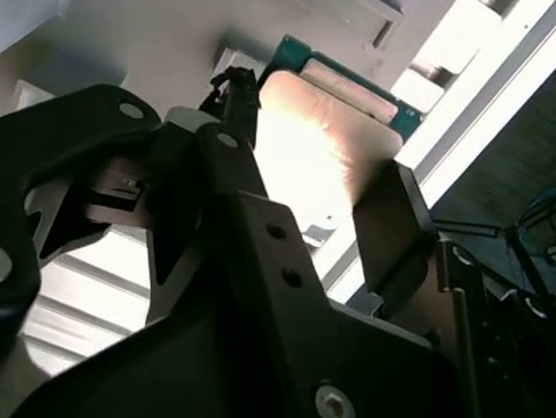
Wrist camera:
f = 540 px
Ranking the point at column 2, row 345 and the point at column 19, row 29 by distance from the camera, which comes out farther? point at column 19, row 29
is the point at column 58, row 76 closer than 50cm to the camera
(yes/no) yes
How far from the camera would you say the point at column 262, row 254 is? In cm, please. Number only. 8.2
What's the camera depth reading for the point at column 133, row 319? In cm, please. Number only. 34.5
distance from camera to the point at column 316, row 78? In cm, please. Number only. 13.9
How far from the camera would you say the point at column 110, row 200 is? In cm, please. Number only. 10.5
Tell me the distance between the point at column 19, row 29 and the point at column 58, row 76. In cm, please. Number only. 3.1
